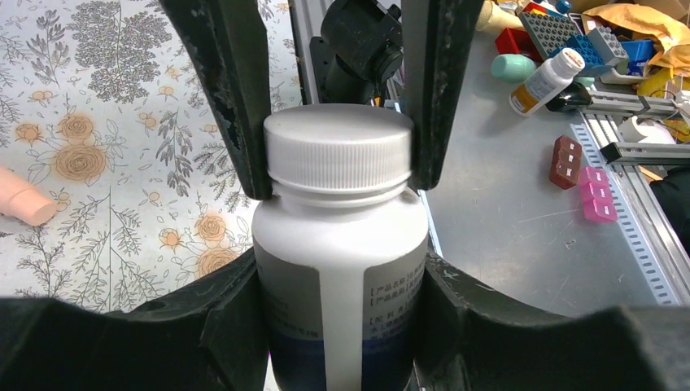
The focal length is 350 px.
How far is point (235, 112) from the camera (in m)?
0.077
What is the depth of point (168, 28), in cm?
43.9
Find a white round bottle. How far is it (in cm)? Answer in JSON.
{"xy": [554, 75], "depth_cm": 50.7}
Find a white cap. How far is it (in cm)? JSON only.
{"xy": [338, 146], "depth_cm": 7.5}
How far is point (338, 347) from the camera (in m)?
0.092
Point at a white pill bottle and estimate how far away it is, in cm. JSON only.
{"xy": [341, 224], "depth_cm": 8.3}
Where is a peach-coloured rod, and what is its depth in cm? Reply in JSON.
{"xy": [24, 204], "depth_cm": 28.9}
